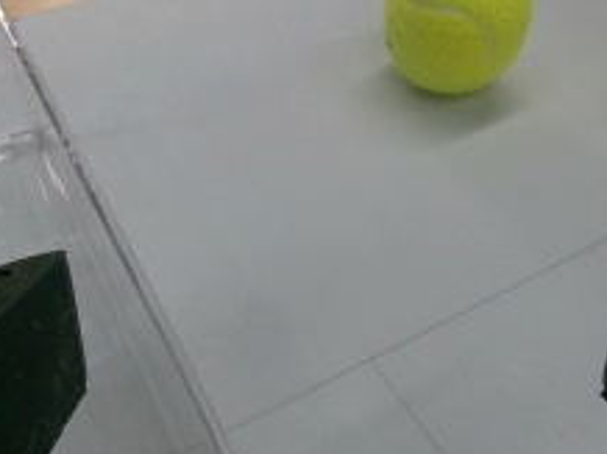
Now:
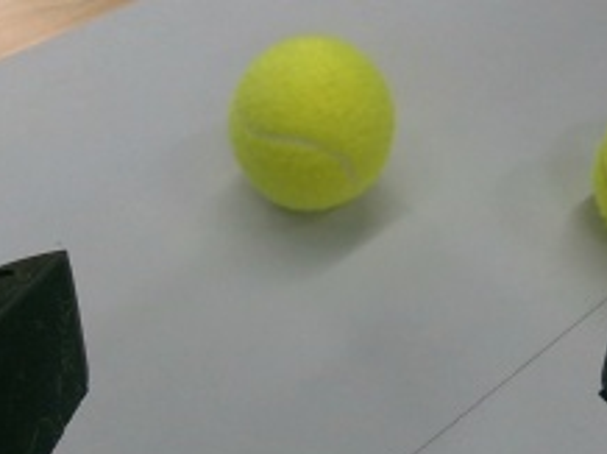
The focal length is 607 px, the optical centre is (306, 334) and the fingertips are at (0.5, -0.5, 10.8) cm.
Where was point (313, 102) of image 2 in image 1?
out of view
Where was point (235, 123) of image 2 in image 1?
[397, 0]
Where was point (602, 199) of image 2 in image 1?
out of view
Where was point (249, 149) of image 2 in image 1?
[406, 19]
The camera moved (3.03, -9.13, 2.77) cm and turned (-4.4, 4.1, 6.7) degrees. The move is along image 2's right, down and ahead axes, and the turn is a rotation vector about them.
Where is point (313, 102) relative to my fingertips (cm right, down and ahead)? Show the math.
Match in image 1: out of view, so can't triangulate
Depth ≈ 21.2 cm
Right of the camera = (x - centre x) * depth / focal length = (313 - 306) * 21.2 / 607 = 0.2 cm
Down from the camera = (y - centre y) * depth / focal length = (102 - 334) * 21.2 / 607 = -8.1 cm
From the fingertips = (right, down, depth) - fingertips = (0.2, -8.1, 21.2) - (0.5, -0.5, 10.8) = (-0.3, -7.6, 10.4) cm
If I closed now, would that point be between the fingertips? no
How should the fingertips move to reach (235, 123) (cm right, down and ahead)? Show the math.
Match in image 1: (397, 0)
Lens distortion: small
Corrected for the turn = (397, 0) rotated by (4.4, -4.1, -6.7) degrees = (312, -67)
Shift in y = -67 - 123 = -190 px
Pixels from centre = -67 - 334 = -401 px
Depth = (focal length * move down - pixels from centre * move ahead) / shift = (607 * (-9.13) - (-401) * 2.77) / (-190) = (-5541.91 - (-1110.77)) / (-190) = -4431.14 / (-190) = 23.3 cm
Right of the camera = (x - centre x) * depth / focal length = (235 - 306) * 23.3 / 607 = -2.7 cm
Down from the camera = (y - centre y) * depth / focal length = (123 - 334) * 23.3 / 607 = -8.1 cm
From the fingertips = (right, down, depth) - fingertips = (-2.7, -8.1, 23.3) - (0.5, -0.5, 10.8) = (-3.2, -7.6, 12.5) cm
If I closed now, would that point be between the fingertips? no
